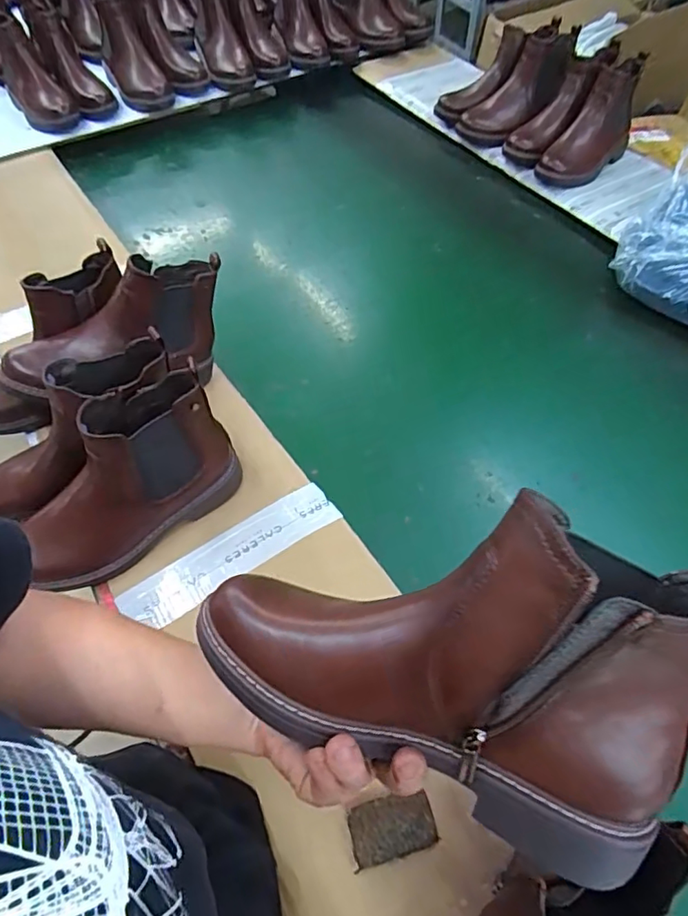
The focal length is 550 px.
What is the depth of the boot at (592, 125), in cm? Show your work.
Edge pixels: (646, 54), (555, 187)
Physical size ≈ 29.8 cm
Apparent size = √((646 - 555)² + (187 - 54)²) = 161 px
Depth = focal length × physical size / apparent size = 550 × 29.8 / 161 = 101.8 cm
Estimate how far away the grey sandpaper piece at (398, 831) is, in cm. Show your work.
Edge pixels: (351, 840), (433, 814)
Physical size ≈ 7.2 cm
Apparent size = √((433 - 351)² + (840 - 814)²) = 86 px
Depth = focal length × physical size / apparent size = 550 × 7.2 / 86 = 46.0 cm
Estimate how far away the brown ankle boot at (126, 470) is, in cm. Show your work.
Edge pixels: (23, 529), (222, 427)
Physical size ≈ 23.2 cm
Apparent size = √((222 - 23)² + (529 - 427)²) = 224 px
Depth = focal length × physical size / apparent size = 550 × 23.2 / 224 = 57.0 cm
